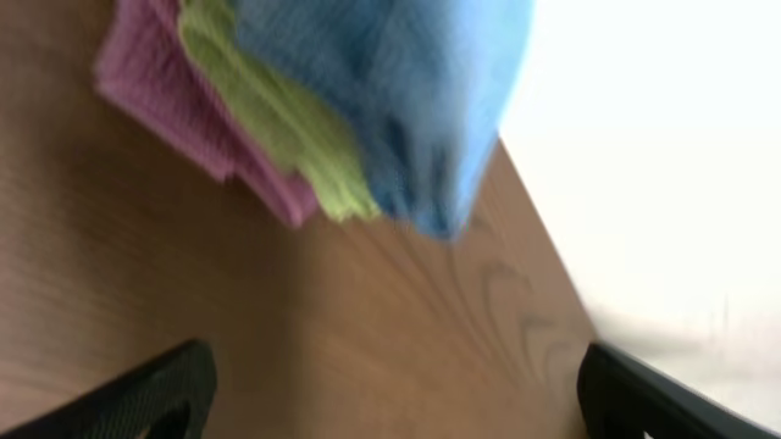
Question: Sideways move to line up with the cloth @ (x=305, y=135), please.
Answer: 2.9 centimetres left.

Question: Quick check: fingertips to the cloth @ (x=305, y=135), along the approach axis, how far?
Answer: Roughly 6.2 centimetres.

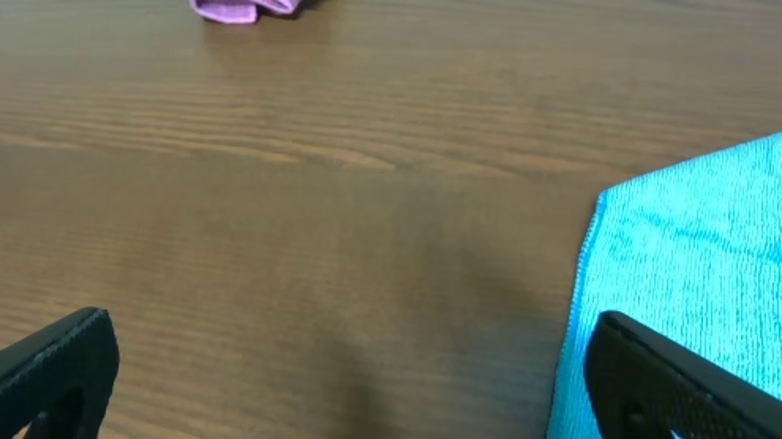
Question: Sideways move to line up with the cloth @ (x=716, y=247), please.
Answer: 19.1 centimetres right.

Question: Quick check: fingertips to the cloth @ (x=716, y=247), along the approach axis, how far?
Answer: Roughly 14.4 centimetres.

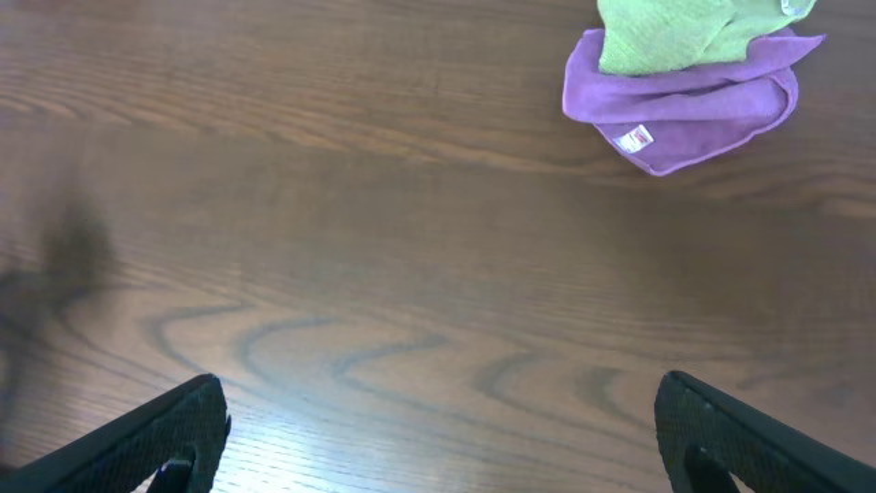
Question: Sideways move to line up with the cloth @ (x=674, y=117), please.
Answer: 23.2 centimetres right.

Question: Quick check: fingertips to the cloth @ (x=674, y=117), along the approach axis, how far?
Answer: Roughly 37.5 centimetres.

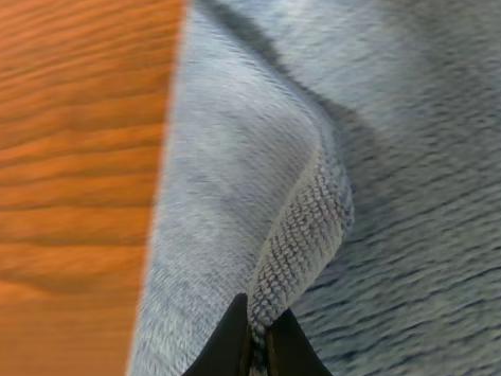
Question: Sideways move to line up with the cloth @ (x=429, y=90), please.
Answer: 5.3 centimetres right.

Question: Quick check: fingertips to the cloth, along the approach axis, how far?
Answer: Roughly 3.6 centimetres.

